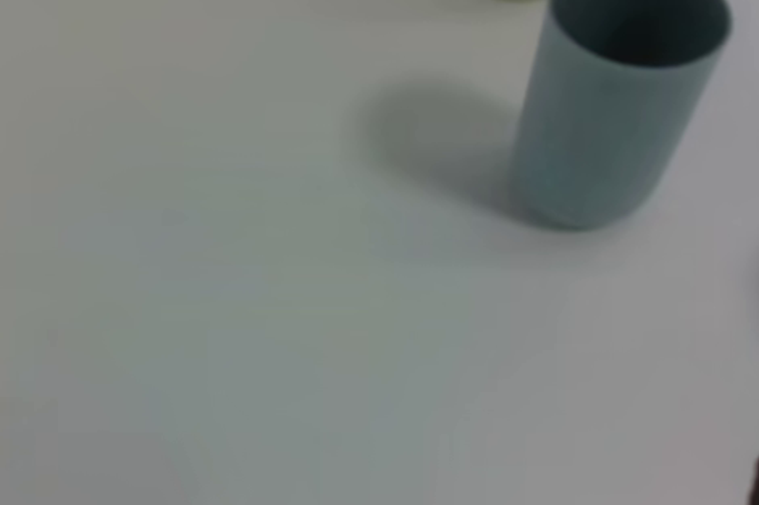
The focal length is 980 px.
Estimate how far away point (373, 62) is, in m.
0.522
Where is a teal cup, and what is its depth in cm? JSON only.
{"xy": [612, 95], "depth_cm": 38.6}
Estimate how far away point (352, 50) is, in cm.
52.7
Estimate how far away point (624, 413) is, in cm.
39.0
